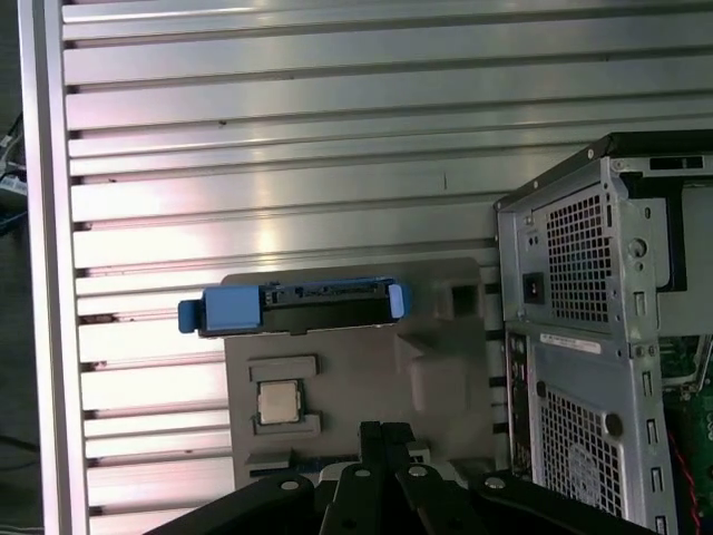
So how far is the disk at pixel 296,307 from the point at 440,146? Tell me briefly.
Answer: That's roughly 232 mm.
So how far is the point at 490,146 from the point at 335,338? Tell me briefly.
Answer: That's roughly 214 mm.
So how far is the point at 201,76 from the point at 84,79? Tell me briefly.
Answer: That's roughly 101 mm.
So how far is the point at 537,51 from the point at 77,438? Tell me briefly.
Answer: That's roughly 521 mm.
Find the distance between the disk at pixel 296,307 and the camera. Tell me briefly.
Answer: Somewhere near 222 mm.
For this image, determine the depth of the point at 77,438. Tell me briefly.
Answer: It's 368 mm away.
